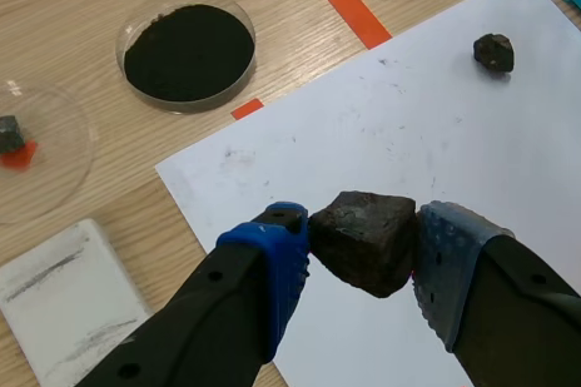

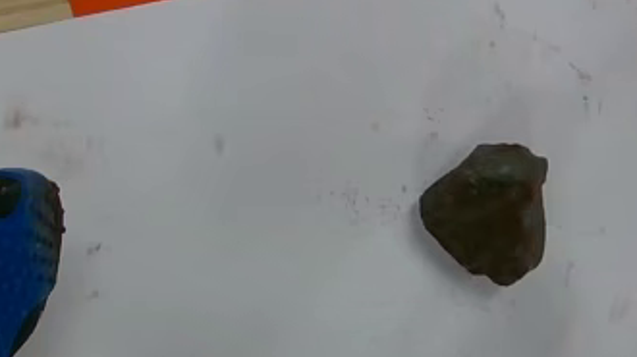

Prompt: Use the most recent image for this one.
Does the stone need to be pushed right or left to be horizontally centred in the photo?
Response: left

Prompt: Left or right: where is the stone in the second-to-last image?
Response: left

